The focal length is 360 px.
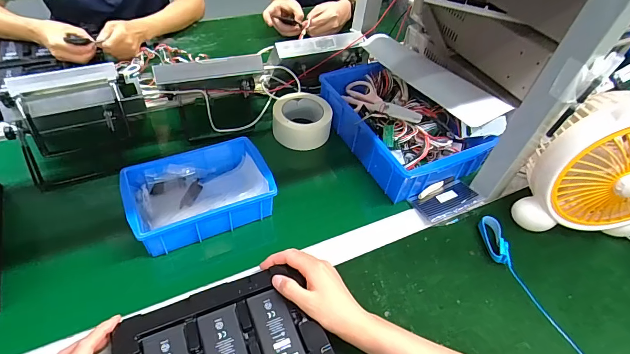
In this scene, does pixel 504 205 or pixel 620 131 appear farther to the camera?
pixel 504 205

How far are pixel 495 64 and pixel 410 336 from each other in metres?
0.495

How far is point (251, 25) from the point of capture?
0.941m

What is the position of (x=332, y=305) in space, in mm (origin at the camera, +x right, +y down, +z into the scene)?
(20, 148, 416)

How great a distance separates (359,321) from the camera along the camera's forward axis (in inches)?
16.32

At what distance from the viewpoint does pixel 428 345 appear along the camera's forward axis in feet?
1.359

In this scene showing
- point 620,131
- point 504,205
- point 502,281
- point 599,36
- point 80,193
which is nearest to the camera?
point 599,36

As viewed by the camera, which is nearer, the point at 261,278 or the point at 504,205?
the point at 261,278

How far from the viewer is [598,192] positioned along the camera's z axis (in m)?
0.536

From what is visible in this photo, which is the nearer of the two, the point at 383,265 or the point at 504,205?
the point at 383,265

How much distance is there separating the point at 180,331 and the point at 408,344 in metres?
0.257

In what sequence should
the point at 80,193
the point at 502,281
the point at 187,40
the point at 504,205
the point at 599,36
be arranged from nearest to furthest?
the point at 599,36
the point at 502,281
the point at 504,205
the point at 80,193
the point at 187,40

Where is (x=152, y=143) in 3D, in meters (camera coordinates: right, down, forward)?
(-0.319, -0.066, 0.710)

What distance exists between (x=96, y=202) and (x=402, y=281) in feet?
1.898

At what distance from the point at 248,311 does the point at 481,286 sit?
335mm

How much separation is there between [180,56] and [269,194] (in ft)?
1.567

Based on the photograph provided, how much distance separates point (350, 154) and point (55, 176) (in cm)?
50.3

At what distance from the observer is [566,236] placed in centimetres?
57.5

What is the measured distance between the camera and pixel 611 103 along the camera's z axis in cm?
46.9

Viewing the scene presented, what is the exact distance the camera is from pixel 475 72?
2.253ft

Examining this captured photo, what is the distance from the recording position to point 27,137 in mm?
556

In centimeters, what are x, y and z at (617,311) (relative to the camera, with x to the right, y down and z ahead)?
(42.1, 18.8, 50.2)

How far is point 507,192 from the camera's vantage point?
0.647m
